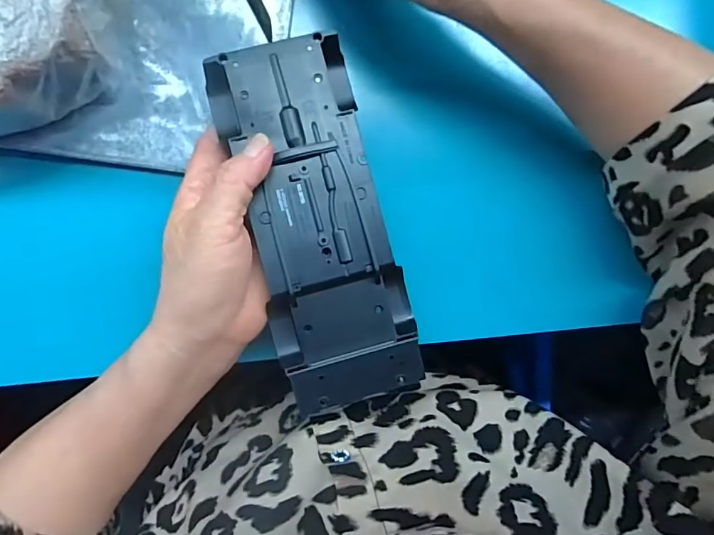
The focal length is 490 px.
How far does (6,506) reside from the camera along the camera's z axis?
0.859 ft

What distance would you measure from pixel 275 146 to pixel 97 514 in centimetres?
24.1

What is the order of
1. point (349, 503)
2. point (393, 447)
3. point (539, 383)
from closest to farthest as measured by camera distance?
point (349, 503) → point (393, 447) → point (539, 383)

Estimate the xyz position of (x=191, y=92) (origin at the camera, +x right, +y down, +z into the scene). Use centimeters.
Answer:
(-9.9, -10.4, 29.1)

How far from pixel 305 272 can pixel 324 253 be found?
1.4cm

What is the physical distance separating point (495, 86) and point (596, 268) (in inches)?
5.41

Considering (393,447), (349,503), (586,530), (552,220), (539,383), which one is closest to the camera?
(586,530)

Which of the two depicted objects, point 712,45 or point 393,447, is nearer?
point 393,447

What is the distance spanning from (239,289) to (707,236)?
244mm

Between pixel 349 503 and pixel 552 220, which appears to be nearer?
pixel 349 503

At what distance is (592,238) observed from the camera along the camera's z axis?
1.084 ft

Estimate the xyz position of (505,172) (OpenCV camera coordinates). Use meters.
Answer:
(0.102, -0.065, 0.341)

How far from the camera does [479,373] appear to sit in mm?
498

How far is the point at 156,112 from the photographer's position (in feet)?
0.944

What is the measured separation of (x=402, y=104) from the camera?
0.334 metres

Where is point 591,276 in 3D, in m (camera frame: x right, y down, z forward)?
(0.157, 0.006, 0.335)

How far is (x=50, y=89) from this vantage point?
245mm

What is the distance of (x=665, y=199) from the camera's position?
0.841ft

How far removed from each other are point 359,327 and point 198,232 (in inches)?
3.92

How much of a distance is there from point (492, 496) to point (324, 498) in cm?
8.9

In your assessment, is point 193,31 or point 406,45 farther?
point 406,45

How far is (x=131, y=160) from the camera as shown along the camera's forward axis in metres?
0.287

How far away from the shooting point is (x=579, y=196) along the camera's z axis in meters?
0.329
